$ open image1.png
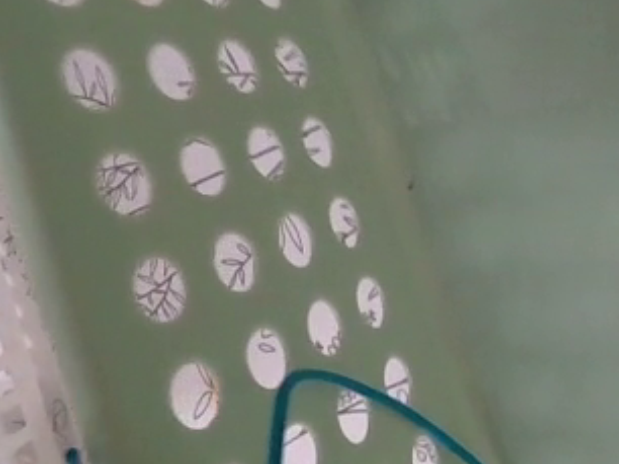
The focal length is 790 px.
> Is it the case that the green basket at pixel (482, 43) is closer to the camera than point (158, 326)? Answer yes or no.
no
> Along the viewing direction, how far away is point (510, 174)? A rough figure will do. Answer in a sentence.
It's about 6 in away.
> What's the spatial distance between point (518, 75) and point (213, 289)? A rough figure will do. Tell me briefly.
Best guess: 3 in.
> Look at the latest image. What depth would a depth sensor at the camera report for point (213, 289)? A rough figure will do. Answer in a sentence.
The depth is 4 in.
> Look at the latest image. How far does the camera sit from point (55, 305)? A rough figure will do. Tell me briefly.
Roughly 4 in.
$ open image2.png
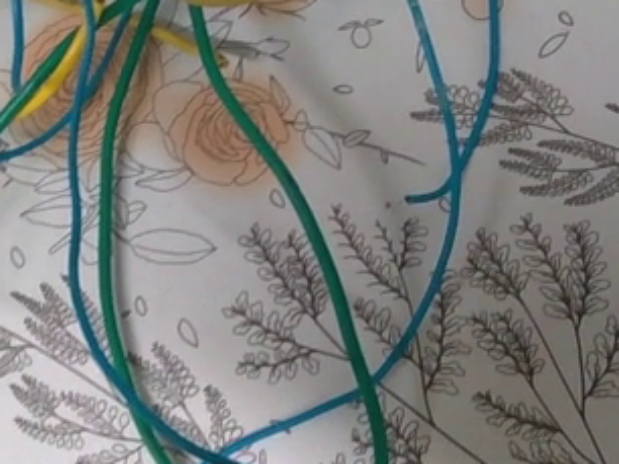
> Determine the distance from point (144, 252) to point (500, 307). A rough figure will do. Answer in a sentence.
I'd say 3 in.
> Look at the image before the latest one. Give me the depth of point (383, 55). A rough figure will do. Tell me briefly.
About 6 in.
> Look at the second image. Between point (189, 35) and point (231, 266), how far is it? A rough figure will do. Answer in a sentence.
It comes to 2 in.
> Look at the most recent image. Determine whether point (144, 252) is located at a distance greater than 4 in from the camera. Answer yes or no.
yes
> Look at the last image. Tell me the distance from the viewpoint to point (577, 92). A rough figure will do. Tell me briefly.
About 7 in.
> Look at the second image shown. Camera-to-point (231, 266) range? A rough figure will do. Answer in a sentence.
I'd say 7 in.
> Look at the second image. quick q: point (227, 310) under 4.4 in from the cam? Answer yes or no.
no
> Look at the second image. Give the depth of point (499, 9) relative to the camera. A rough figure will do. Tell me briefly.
Close to 7 in.
